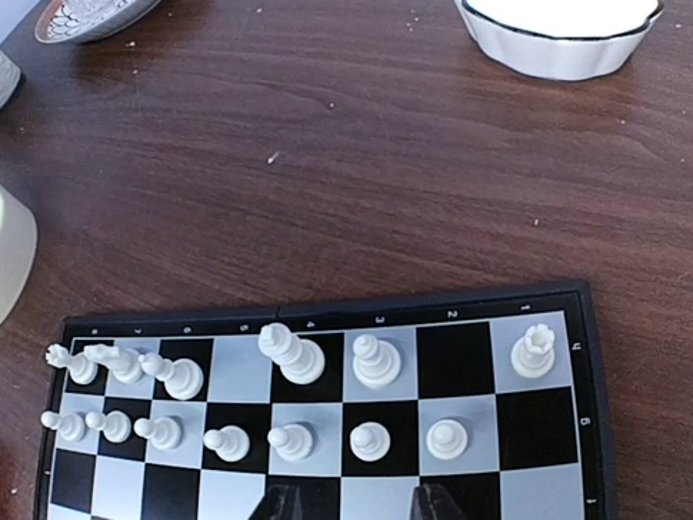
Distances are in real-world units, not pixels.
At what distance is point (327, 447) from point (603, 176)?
195 mm

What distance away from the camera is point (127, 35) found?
1.394ft

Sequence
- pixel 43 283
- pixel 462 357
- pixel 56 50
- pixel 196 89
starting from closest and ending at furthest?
1. pixel 462 357
2. pixel 43 283
3. pixel 196 89
4. pixel 56 50

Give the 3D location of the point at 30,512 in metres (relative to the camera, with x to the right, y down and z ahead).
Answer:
(-0.188, 0.151, 0.219)

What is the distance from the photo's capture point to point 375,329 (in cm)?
20.9

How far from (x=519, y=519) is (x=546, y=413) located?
0.043 metres

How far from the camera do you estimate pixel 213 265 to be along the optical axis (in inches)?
10.45

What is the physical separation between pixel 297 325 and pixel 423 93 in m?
0.165

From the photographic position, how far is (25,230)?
0.308 metres

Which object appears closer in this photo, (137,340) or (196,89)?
(137,340)

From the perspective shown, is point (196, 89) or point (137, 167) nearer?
point (137, 167)

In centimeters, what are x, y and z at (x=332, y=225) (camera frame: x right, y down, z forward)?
(-0.8, -1.9, 25.8)

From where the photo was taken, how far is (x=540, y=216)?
0.231 m

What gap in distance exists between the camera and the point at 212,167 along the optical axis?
300 millimetres

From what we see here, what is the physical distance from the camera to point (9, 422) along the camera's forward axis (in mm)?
250

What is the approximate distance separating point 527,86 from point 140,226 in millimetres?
260

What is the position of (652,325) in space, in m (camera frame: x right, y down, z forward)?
(0.142, 0.031, 0.193)

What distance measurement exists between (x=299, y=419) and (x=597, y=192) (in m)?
0.186

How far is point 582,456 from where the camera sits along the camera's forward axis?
0.536ft

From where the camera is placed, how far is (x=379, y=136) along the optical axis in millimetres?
279

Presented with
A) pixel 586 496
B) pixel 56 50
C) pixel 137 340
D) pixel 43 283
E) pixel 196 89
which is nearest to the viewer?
pixel 586 496

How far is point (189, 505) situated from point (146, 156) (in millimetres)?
239
